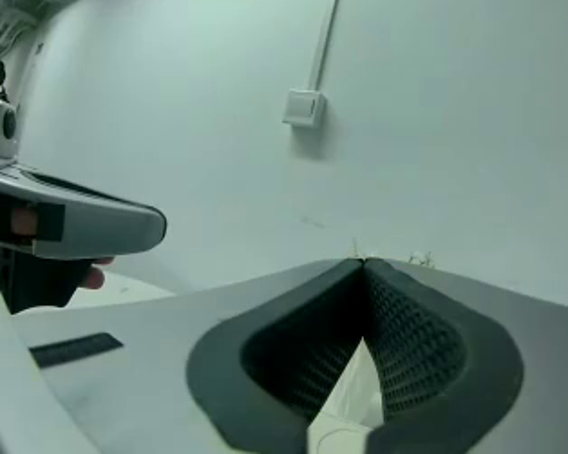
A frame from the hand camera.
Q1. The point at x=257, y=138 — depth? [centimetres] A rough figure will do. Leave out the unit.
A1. 73

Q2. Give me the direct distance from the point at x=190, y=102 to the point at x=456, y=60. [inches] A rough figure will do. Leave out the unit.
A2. 32

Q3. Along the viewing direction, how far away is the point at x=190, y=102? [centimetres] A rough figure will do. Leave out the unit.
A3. 87

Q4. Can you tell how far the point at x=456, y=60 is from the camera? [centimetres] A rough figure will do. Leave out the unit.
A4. 44

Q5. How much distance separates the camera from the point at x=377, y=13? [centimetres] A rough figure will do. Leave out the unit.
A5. 51

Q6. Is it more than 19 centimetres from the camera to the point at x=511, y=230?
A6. Yes

